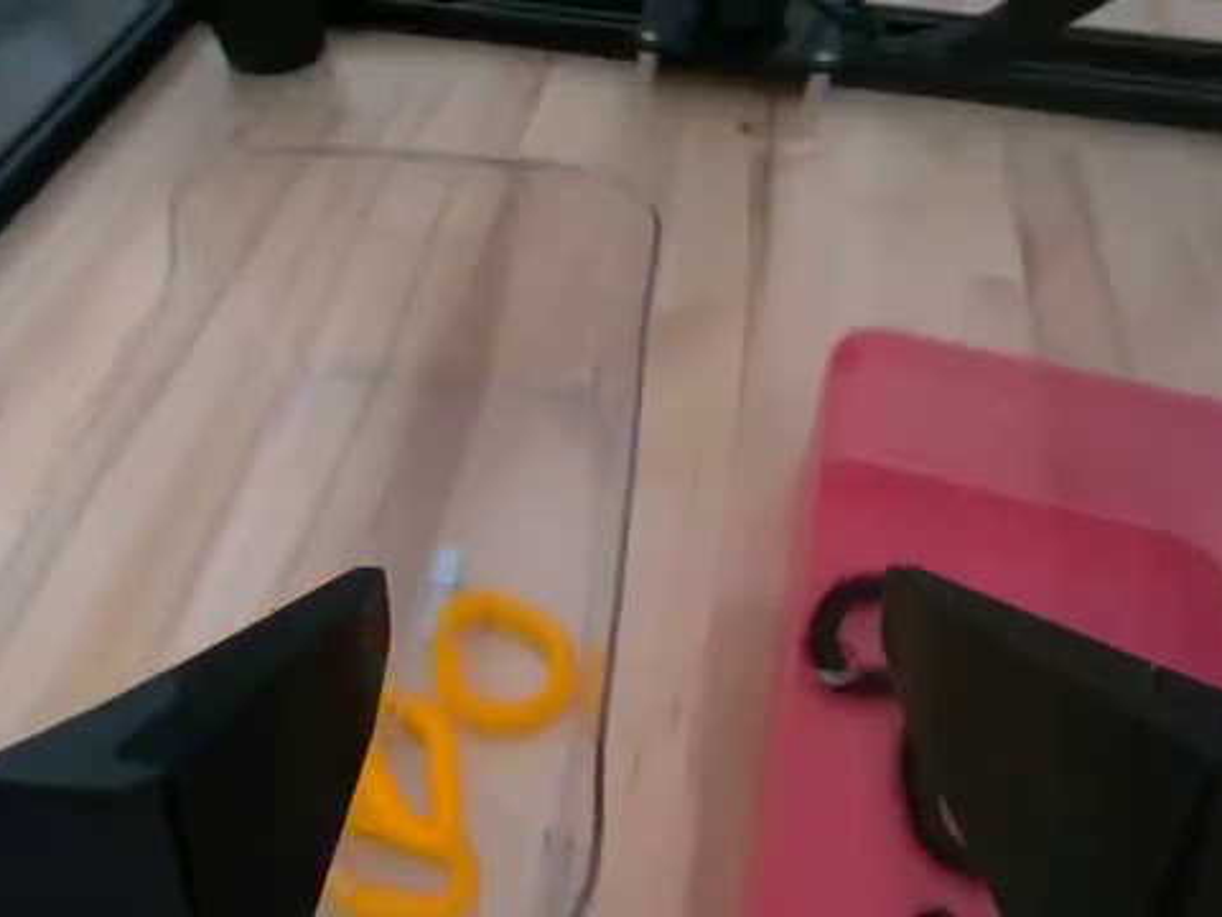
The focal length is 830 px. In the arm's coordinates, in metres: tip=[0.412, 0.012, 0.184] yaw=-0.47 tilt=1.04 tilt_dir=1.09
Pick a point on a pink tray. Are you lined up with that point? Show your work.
Pink tray: pixel (1151, 510)
Spot straight below the gripper: (591, 912)
Gap right in the picture ≈ 0.229 m
Gap up in the picture ≈ 0.140 m
Picture right, in the arm's axes = (cos(yaw), sin(yaw)) = (cos(-0.47), sin(-0.47)) = (0.892, -0.453)
Picture up, in the arm's axes = (-sin(yaw), cos(yaw)) = (0.453, 0.892)
Move = gap right * picture right + gap up * picture up = 0.229 * (0.892, -0.453) + 0.140 * (0.453, 0.892) = (0.268, 0.021) m
Target = tip + move = (0.412, 0.012) + (0.268, 0.021) = (0.680, 0.033) m
Length of the move = sqrt(0.268^2 + 0.021^2) = 0.269 m
Lined up (within 0.02 m)? 0.269 >= 0.02, so no
